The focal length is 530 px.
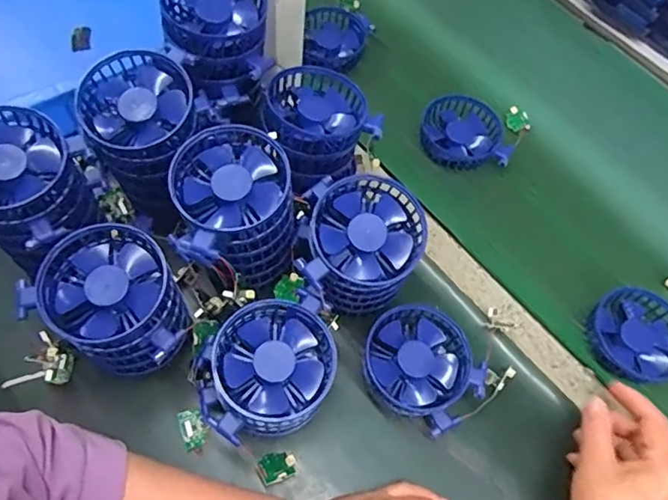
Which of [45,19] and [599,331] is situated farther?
[45,19]

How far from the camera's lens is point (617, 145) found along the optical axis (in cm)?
73.3

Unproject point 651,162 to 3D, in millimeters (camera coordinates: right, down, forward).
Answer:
(423, -117, 721)

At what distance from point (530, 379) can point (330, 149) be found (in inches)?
11.11

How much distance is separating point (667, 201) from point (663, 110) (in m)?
0.121

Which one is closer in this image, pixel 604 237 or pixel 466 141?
pixel 466 141

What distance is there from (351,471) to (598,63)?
0.633 m

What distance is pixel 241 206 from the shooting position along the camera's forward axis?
1.344ft

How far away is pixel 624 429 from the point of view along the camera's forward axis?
447 millimetres

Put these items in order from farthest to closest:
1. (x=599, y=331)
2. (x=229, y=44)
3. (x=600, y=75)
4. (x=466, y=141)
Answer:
1. (x=600, y=75)
2. (x=466, y=141)
3. (x=599, y=331)
4. (x=229, y=44)

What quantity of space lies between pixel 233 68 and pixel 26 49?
51.4cm

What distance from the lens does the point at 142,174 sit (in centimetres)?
45.1

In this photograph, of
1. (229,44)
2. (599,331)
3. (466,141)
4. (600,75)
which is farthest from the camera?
(600,75)

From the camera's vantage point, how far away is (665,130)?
2.314 ft

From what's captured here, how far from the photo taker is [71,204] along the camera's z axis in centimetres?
42.5

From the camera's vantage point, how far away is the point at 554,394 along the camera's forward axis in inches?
19.40

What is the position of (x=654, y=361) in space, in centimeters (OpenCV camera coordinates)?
(29.7, 10.4, 50.2)

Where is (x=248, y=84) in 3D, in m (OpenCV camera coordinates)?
(-0.081, -0.157, 0.498)

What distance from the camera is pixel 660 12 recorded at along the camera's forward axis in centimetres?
69.5

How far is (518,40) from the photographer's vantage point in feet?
2.617

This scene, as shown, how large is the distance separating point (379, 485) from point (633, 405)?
21.4cm

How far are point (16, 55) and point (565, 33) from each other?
810mm
